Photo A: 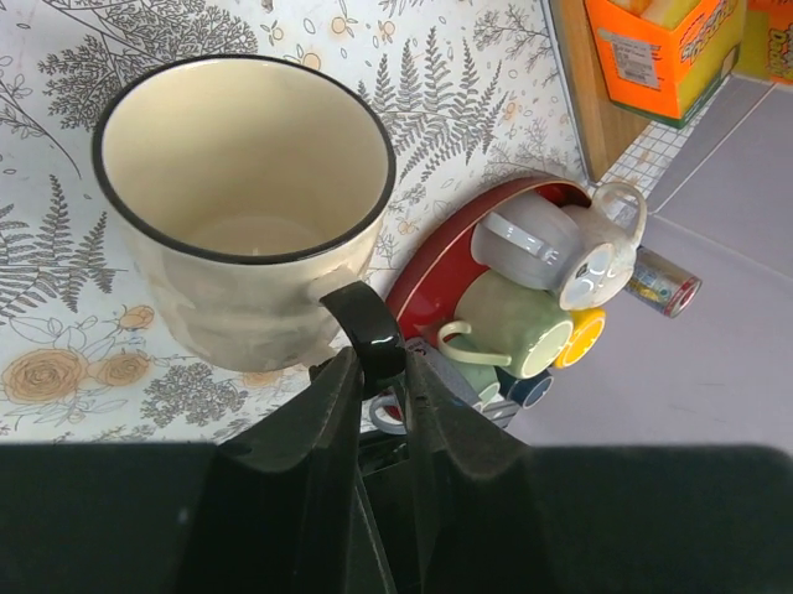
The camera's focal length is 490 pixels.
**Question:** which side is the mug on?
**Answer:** left

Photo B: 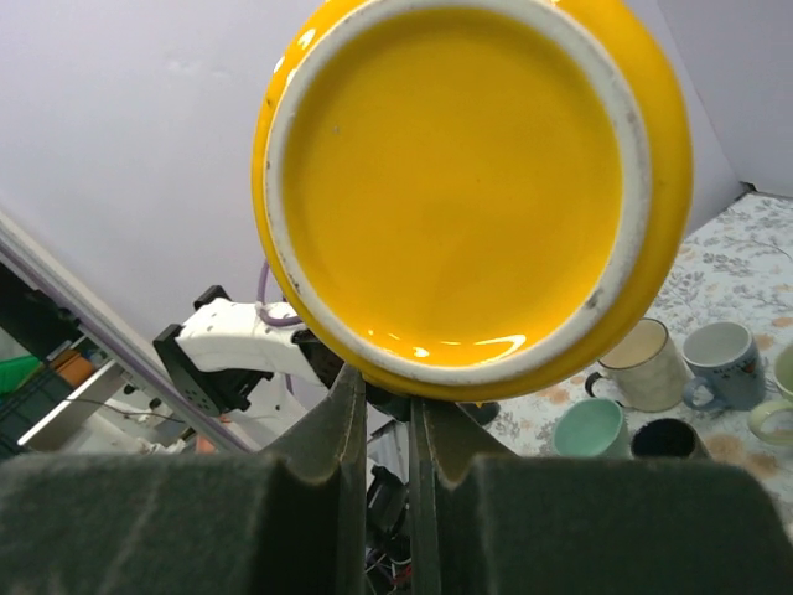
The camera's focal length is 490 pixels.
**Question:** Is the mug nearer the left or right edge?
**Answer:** right

